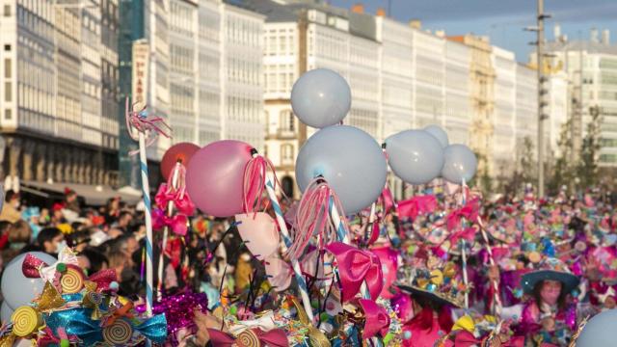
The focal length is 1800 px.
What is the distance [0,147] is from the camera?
52.9 ft

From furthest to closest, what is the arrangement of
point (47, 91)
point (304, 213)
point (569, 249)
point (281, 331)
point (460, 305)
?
1. point (47, 91)
2. point (569, 249)
3. point (460, 305)
4. point (304, 213)
5. point (281, 331)

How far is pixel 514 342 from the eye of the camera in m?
9.34

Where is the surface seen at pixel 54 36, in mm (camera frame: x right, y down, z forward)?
(-8637, -4671, 61125)

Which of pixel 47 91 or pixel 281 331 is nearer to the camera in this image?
pixel 281 331

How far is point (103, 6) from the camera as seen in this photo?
70750mm

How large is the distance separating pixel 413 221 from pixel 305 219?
60.9ft

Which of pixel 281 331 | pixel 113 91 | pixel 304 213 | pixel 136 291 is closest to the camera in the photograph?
pixel 281 331

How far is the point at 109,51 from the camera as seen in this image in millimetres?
73688

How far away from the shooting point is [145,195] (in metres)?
8.65

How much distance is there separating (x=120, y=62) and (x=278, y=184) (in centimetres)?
5549

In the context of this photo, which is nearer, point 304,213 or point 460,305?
point 304,213

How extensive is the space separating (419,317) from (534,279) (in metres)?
2.44

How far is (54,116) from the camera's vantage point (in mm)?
61438

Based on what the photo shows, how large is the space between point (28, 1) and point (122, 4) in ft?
31.4

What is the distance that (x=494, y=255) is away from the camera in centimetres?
1772

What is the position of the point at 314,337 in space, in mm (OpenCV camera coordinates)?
(26, 689, 7539)

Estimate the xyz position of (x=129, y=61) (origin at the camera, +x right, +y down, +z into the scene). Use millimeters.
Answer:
(-6357, -3993, 63906)

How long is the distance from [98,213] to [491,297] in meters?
11.2

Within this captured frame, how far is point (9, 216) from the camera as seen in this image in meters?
16.8

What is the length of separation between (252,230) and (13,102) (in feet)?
146

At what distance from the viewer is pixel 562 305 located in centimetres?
1230

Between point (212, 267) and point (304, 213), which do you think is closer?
point (304, 213)
